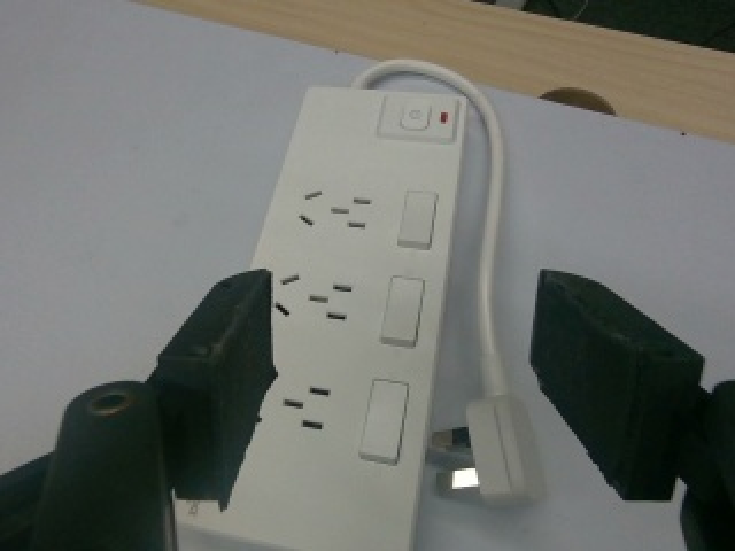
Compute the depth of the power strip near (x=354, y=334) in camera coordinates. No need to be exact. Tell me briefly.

About 20 centimeters.

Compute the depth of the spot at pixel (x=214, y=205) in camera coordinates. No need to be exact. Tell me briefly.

About 26 centimeters.

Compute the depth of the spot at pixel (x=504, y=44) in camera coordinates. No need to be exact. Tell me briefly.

About 31 centimeters.

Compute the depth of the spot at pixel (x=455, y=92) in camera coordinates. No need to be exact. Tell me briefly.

About 28 centimeters.

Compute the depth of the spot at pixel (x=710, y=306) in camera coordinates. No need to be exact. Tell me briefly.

About 22 centimeters.

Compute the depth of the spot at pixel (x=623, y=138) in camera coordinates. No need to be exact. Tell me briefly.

About 26 centimeters.

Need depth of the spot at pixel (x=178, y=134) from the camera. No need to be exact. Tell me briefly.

29 centimeters.

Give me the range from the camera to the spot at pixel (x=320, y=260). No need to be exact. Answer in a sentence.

The depth is 22 centimeters.

